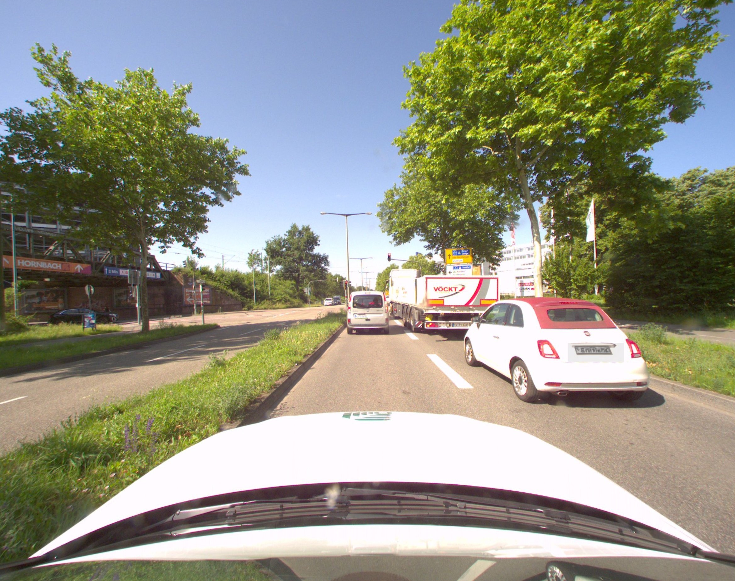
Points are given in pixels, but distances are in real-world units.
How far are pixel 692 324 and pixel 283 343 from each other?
51.4ft

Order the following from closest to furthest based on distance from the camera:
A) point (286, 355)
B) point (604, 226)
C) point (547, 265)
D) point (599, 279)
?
point (286, 355)
point (599, 279)
point (547, 265)
point (604, 226)

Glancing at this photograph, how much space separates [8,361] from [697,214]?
25.9 metres

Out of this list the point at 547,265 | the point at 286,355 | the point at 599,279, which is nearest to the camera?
the point at 286,355

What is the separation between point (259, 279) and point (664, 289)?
61.3 metres

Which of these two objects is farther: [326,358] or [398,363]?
[326,358]

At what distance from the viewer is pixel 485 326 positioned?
234 inches

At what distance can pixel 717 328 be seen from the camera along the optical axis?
10852mm

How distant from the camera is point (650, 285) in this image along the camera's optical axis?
14.1m

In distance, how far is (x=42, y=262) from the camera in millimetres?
27650

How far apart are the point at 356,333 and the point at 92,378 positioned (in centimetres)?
835

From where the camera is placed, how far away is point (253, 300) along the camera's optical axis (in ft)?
173

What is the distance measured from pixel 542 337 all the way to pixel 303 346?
5.54 m

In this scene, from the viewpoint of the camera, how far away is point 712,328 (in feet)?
35.9

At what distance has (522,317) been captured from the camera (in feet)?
15.3

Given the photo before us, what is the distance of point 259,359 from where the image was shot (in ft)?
20.4

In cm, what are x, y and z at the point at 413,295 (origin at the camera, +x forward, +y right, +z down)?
(1253, 184, 22)

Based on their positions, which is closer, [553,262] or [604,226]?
[553,262]

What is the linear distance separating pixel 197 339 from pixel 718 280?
2228 centimetres

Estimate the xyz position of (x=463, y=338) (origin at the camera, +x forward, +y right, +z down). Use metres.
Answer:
(7.04, 2.20, 1.10)

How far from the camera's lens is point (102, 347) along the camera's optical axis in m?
11.1

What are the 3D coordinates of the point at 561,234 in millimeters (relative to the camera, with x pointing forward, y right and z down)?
(15053, 9407, -2686)

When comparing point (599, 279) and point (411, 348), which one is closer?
point (411, 348)
